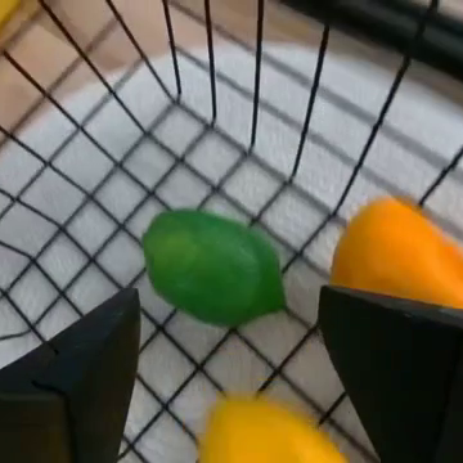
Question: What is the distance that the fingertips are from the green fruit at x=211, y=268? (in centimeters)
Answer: 7.1 cm.

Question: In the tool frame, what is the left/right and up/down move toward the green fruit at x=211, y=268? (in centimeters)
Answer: Left: 0.3 cm, down: 2.2 cm.

